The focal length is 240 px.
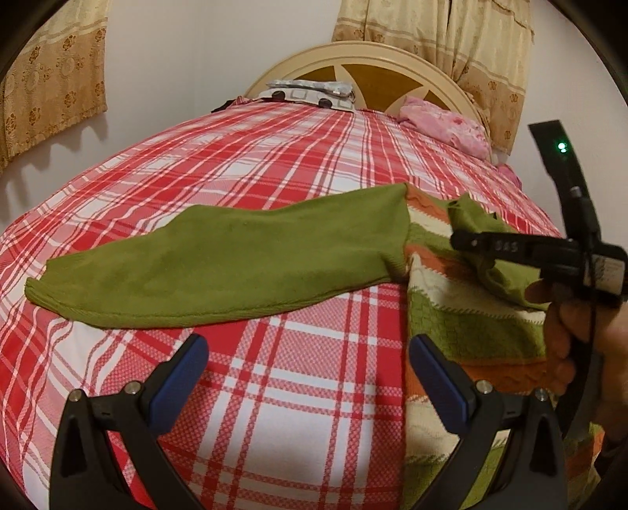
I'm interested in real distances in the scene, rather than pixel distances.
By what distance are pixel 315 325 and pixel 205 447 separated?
0.109 m

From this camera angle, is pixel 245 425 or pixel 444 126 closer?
pixel 245 425

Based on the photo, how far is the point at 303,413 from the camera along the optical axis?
117 mm

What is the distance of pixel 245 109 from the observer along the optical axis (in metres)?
0.857

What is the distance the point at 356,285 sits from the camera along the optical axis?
19.2 cm

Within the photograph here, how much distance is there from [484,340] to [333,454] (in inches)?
6.06

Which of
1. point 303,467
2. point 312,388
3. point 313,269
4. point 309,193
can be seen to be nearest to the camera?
point 303,467

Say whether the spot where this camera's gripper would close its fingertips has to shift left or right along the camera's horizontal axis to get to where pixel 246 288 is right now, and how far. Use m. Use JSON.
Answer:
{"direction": "left", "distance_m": 0.043}

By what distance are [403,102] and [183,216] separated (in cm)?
168.5

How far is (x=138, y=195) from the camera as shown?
0.265 metres

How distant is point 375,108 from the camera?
4.391 ft

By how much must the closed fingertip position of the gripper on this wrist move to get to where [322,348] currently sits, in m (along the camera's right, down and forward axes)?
(0.011, 0.019, 0.021)

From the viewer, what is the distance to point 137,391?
0.200ft

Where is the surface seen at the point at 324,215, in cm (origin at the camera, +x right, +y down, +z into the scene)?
(1.9, -5.7, 25.8)

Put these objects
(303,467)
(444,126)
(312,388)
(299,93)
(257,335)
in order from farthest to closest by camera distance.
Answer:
(299,93)
(444,126)
(257,335)
(312,388)
(303,467)

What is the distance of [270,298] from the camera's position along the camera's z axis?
0.166 metres

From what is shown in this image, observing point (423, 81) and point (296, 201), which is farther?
point (423, 81)

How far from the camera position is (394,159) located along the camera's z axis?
0.498 metres

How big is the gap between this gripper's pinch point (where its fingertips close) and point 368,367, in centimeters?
5.3

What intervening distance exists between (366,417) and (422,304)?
3.71 inches

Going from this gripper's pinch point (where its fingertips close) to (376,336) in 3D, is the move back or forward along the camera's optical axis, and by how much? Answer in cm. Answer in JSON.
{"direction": "forward", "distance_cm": 3.3}

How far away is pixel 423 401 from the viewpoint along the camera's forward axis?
120mm

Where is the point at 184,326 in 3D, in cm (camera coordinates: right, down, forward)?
(-8.4, 4.0, 14.5)

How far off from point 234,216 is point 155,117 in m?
1.709

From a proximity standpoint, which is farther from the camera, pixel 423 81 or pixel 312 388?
pixel 423 81

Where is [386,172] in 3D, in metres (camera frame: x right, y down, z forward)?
(0.146, -0.175, 0.401)

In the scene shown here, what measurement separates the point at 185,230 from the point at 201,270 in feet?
0.152
